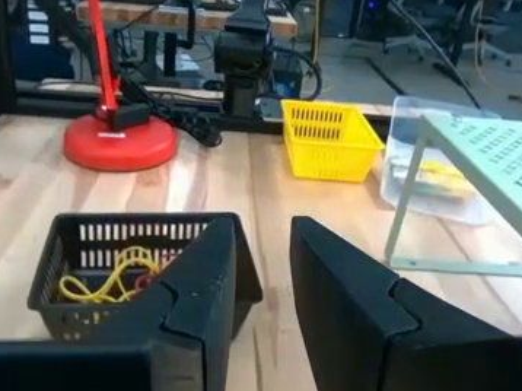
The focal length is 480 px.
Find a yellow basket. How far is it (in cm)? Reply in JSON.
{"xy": [334, 145], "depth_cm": 57.8}
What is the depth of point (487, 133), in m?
0.368
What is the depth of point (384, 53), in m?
4.379
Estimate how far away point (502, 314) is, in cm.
41.0
